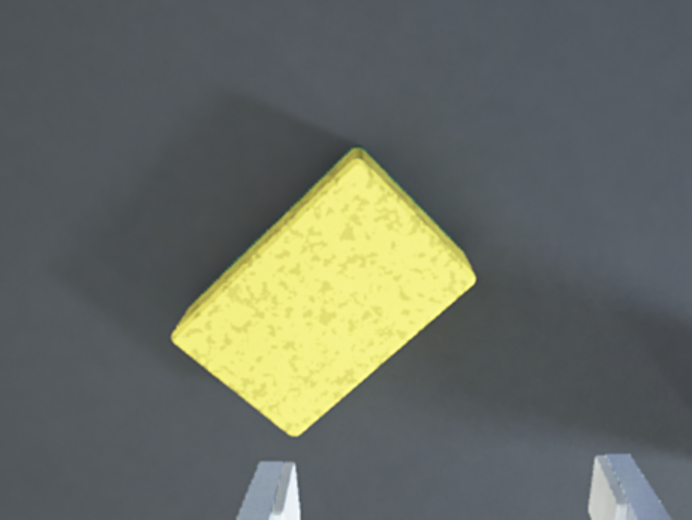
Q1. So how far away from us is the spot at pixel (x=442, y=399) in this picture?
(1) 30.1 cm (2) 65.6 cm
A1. 1

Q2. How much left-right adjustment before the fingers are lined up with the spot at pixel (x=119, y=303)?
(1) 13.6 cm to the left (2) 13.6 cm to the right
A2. 1

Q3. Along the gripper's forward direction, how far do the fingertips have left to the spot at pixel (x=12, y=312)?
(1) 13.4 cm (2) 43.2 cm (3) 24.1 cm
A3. 1

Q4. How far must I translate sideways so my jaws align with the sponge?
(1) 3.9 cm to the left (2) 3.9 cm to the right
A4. 1

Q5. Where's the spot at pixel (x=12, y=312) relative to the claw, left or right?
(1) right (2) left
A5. 2

